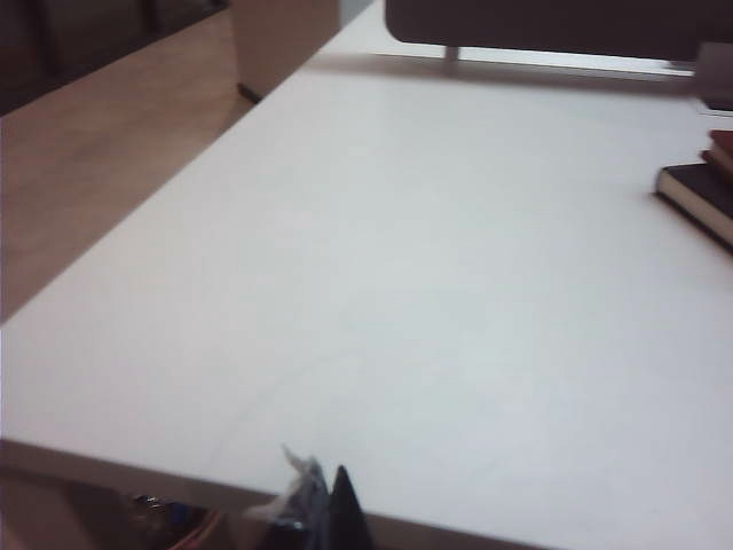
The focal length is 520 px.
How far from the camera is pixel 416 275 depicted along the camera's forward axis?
0.350 m

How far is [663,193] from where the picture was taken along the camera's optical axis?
1.422 feet

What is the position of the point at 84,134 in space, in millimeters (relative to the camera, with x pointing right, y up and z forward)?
(-1323, 642, 2369)

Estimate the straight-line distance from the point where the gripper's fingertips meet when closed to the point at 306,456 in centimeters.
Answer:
15.4

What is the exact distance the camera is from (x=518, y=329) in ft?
1.012

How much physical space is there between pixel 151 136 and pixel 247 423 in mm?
2400

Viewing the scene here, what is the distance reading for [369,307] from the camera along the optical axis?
323mm

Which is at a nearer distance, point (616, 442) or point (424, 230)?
point (616, 442)

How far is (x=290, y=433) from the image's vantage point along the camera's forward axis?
0.249 m

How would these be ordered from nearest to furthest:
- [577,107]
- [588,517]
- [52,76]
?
1. [588,517]
2. [577,107]
3. [52,76]

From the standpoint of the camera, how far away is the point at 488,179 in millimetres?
464

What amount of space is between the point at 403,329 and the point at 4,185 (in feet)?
7.360

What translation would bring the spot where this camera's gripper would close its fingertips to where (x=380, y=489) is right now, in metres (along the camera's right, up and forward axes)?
(0.011, -0.055, 0.132)

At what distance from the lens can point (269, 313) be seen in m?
0.319

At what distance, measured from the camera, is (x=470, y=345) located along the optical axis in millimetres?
298

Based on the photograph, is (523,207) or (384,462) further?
(523,207)

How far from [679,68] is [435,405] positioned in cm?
70.8

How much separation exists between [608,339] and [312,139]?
0.355 m

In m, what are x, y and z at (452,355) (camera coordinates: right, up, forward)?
(0.043, -0.044, 0.291)

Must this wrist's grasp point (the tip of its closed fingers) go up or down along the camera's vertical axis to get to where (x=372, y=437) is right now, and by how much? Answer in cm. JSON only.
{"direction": "down", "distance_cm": 3.9}

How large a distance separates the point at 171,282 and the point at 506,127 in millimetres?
386

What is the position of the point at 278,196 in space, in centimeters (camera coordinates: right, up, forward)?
(-8.2, 6.7, 43.7)

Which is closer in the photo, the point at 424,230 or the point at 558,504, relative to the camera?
the point at 558,504

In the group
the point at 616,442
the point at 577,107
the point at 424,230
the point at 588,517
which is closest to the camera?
the point at 588,517

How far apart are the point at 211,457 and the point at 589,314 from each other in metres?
0.229

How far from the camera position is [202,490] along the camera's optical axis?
0.760ft

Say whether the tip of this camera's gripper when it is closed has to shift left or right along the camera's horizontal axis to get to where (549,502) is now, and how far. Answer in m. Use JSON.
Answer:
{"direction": "right", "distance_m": 0.083}
